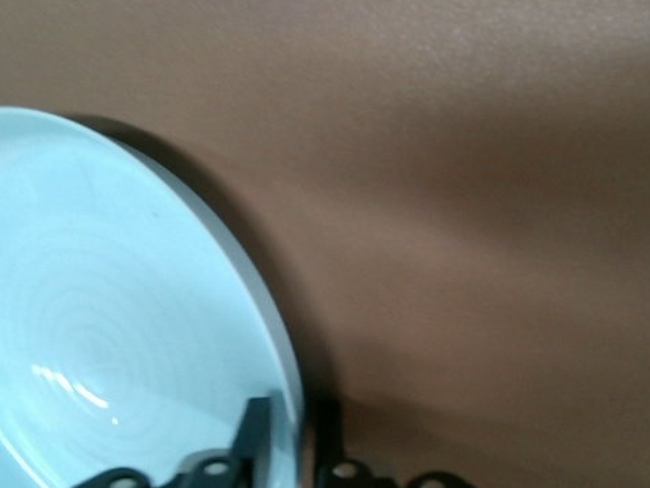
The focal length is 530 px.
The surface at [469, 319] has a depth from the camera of 0.129 metres.
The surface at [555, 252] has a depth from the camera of 0.117 metres.
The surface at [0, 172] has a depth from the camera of 0.168 metres.
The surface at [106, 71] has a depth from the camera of 0.155 metres.
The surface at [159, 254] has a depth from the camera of 0.158 metres.
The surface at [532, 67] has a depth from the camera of 0.109 metres.
